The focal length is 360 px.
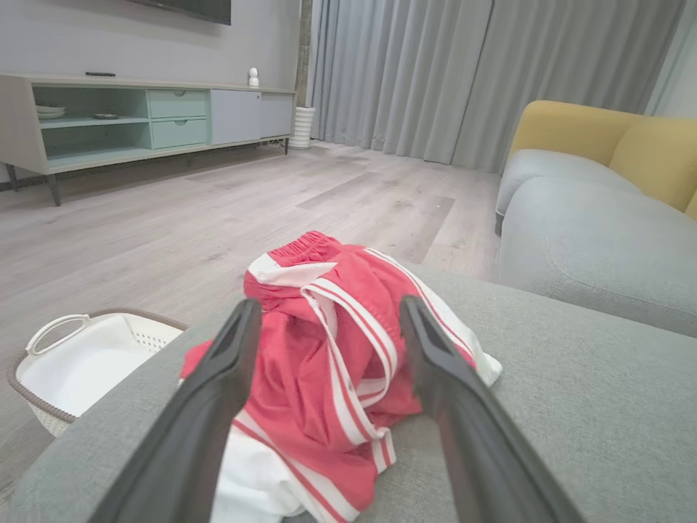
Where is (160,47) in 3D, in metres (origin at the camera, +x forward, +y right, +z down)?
(2.102, -1.139, -1.303)

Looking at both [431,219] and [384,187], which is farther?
[384,187]

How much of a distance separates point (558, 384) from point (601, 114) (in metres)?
2.865

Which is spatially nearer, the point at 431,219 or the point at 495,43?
the point at 431,219

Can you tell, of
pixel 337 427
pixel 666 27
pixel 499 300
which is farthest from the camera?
pixel 666 27

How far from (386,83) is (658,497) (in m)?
4.030

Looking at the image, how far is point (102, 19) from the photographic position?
1742 mm

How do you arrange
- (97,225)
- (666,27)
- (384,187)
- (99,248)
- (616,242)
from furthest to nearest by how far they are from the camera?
(666,27), (384,187), (97,225), (99,248), (616,242)

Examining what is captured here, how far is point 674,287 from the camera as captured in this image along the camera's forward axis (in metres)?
0.627

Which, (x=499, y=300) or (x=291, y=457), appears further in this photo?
(x=499, y=300)

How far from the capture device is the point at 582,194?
1.196 meters

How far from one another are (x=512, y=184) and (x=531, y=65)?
7.159 ft

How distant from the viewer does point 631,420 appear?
0.275 metres

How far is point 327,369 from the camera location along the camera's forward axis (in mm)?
208

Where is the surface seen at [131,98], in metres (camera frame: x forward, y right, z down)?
(1.730, -1.091, -0.824)

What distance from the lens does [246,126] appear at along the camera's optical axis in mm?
2481

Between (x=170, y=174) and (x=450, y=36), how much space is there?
286.3 cm

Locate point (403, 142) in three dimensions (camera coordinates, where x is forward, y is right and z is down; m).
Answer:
(3.862, 0.577, -1.269)

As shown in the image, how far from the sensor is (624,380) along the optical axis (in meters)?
0.319

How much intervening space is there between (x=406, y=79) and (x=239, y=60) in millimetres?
1690

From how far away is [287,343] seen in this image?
228mm

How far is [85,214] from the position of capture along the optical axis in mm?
1428

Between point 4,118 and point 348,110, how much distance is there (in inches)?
124.14
